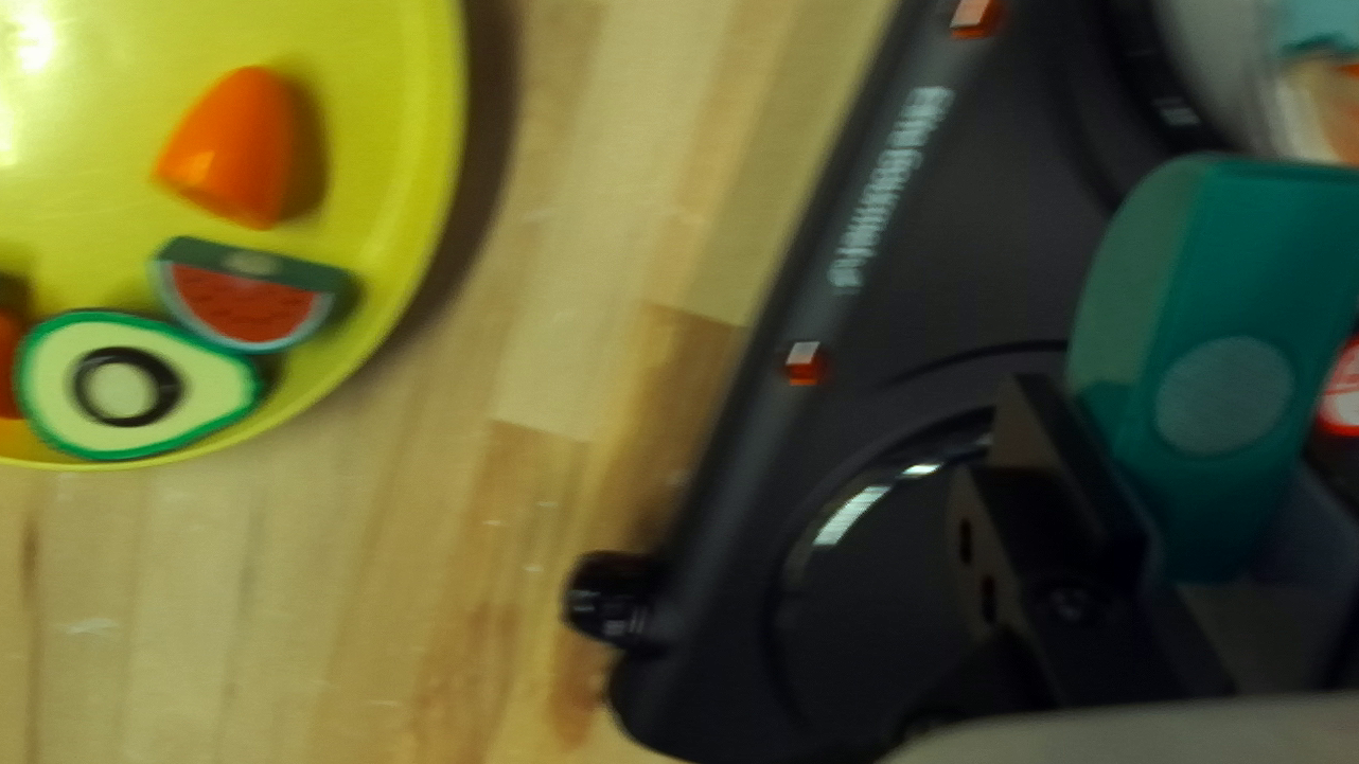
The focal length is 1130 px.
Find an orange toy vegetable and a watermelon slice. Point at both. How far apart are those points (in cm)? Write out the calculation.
Orange toy vegetable: at (225, 164), depth ≈ 31.1 cm
Watermelon slice: at (253, 300), depth ≈ 33.3 cm
Offset across the image ≈ 3.4 cm
Depth offset = 33.3 − 31.1 = 2.2 cm
Distance = √(offset across the image² + depth offset²) = √(3.4² + 2.2²) = 4.0 cm
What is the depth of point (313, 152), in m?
0.333
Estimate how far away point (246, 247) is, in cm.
34.1
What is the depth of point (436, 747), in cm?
45.1
